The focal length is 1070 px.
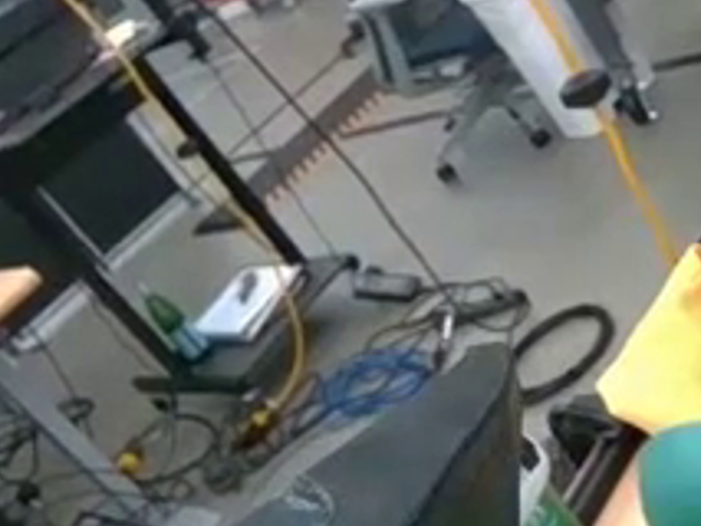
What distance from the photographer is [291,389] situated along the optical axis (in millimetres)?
3353

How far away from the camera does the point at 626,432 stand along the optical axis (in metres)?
0.797

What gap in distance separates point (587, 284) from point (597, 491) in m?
2.024

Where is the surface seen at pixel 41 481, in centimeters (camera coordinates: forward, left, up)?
(307.9, 77.3, -56.7)

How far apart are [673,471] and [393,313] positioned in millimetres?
2920

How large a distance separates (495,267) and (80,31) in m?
1.275

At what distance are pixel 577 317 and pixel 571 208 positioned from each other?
0.578 metres

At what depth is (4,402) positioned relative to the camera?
2769 millimetres

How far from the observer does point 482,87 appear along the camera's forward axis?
3591 mm

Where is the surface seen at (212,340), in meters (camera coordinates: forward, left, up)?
(3.477, 0.396, -0.234)

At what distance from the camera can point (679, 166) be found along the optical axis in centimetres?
285.9

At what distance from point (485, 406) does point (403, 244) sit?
11.649 feet

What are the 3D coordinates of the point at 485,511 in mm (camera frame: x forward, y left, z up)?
(87, -11, -20)

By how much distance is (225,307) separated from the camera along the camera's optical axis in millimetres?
3598

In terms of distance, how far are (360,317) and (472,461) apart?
338.1 centimetres

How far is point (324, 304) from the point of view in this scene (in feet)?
12.040

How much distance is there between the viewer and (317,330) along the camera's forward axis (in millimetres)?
3557

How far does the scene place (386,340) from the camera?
3.242 meters
